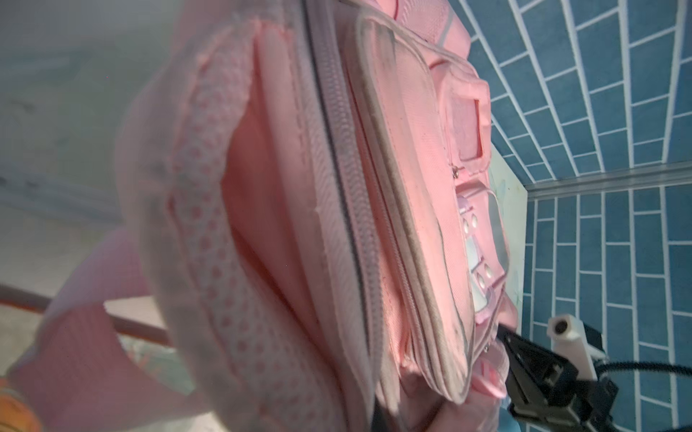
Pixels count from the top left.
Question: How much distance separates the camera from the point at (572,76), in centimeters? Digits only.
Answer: 35.4

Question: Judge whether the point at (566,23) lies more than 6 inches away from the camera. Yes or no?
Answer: Yes

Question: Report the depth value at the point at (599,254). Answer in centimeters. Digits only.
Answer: 54.5

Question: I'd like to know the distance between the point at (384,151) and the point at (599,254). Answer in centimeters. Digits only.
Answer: 72.8

